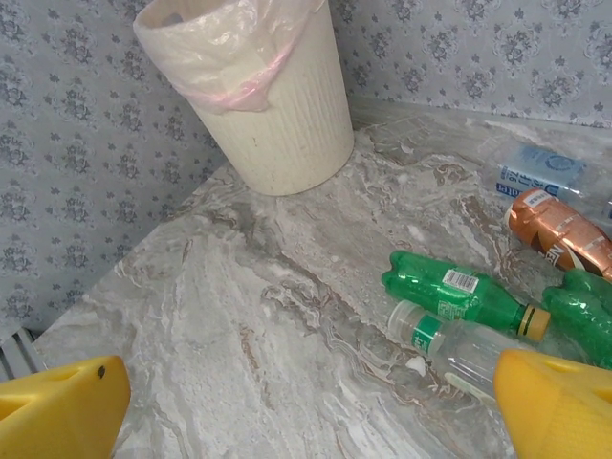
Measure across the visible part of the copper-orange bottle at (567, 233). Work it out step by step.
Real size ≈ 5.3 cm
Edges: (550, 259), (580, 215)
Apparent size = √((580 − 550)² + (259 − 215)²) = 53 px
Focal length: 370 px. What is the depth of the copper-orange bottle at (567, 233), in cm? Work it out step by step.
Distance = focal length × real size / apparent size = 370 × 5.3 / 53 = 37.0 cm
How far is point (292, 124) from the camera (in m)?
0.529
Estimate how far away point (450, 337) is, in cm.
34.6
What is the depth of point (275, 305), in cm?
49.6
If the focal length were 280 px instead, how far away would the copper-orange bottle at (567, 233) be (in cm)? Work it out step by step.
Distance = focal length × real size / apparent size = 280 × 5.3 / 53 = 28.0 cm
